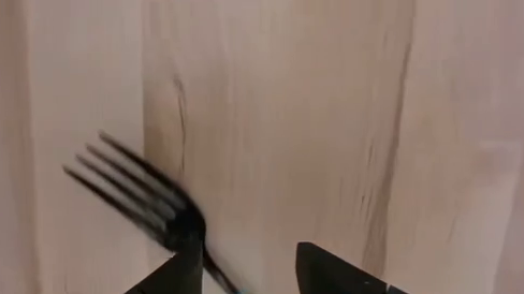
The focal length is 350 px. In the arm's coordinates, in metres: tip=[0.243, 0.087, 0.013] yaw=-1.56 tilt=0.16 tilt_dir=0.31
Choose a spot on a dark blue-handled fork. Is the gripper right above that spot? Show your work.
Dark blue-handled fork: at (162, 218)
Where the gripper would land: (252, 232)
Error right in the picture ≈ -0.034 m
Error up in the picture ≈ 0.005 m
Picture right, in the arm's axes = (cos(yaw), sin(yaw)) = (cos(-1.56), sin(-1.56)) = (0.011, -1.000)
Picture up, in the arm's axes = (-sin(yaw), cos(yaw)) = (1.000, 0.011)
Move = error right × picture right + error up × picture up = -0.034 × (0.011, -1.000) + 0.005 × (1.000, 0.011) = (0.005, 0.034) m
Target = tip + move = (0.243, 0.087) + (0.005, 0.034) = (0.248, 0.121) m
Distance to move = √(0.005² + 0.034²) = 0.034 m
Lined up (within 0.02 m)? 0.034 ≥ 0.02, so no
